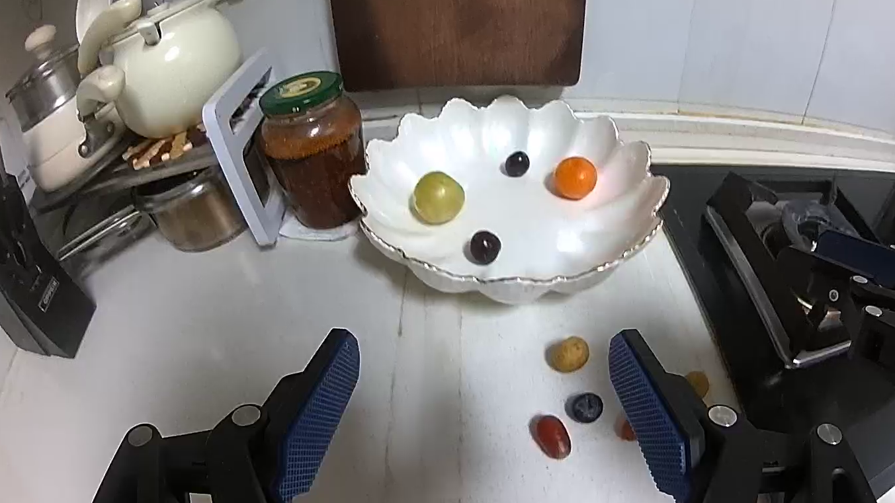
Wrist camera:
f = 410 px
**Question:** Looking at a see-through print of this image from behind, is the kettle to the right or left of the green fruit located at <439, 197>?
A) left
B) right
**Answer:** B)

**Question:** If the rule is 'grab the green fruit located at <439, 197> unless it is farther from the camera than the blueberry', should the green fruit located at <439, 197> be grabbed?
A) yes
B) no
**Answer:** B)

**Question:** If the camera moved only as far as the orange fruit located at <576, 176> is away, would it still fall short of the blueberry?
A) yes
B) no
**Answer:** B)

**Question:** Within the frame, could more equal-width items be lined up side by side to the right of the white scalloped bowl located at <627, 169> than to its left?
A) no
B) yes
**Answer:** A)

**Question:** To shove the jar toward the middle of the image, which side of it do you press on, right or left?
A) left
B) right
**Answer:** A)

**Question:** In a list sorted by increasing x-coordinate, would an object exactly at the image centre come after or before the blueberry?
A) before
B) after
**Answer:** A)

